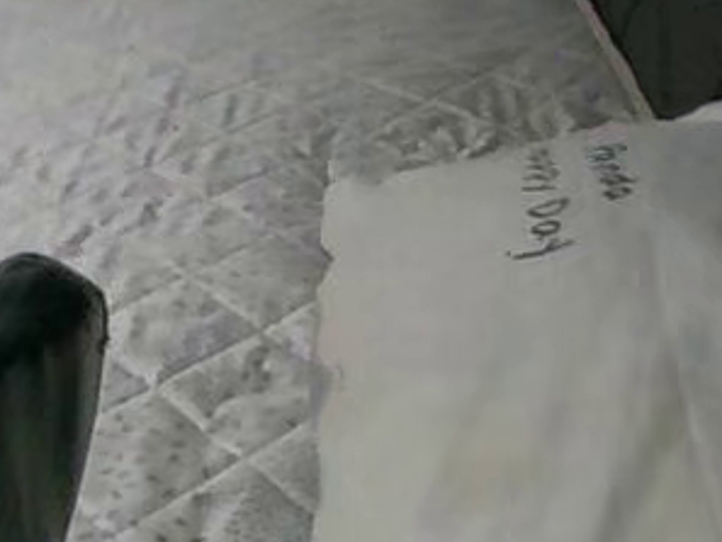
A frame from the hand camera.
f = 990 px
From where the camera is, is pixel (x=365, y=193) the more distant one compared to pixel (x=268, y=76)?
No
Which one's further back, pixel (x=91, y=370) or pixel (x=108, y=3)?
pixel (x=108, y=3)
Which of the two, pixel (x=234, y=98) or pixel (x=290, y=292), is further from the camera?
pixel (x=234, y=98)
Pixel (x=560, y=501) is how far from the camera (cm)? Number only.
38.3
